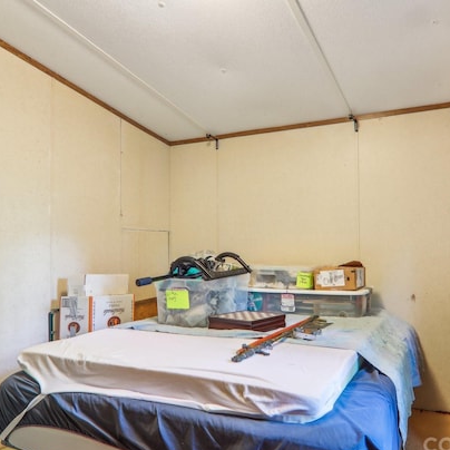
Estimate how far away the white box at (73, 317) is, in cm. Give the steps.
Edges: (73, 295), (73, 336)
Physical span ≈ 29.6 cm
Span in the image = 336 - 295 = 41 px
Focal length ≈ 360 px
Distance from the camera = focal length · physical span / span in the image = 360 · 29.6 / 41 = 259.9 cm
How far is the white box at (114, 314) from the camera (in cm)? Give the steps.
Edges: (89, 312), (133, 312)
Physical span ≈ 34.2 cm
Span in the image = 133 - 89 = 44 px
Distance from the camera = focal length · physical span / span in the image = 360 · 34.2 / 44 = 279.8 cm
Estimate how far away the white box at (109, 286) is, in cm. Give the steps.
Edges: (83, 284), (128, 284)
Physical span ≈ 35.9 cm
Span in the image = 128 - 83 = 45 px
Distance from the camera = focal length · physical span / span in the image = 360 · 35.9 / 45 = 287.2 cm
